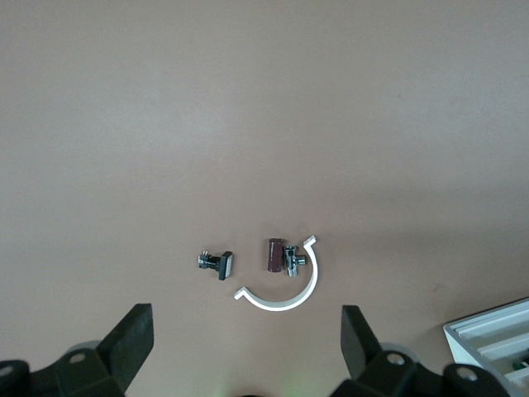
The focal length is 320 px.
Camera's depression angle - 81°
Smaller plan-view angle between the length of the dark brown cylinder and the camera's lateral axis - 90°
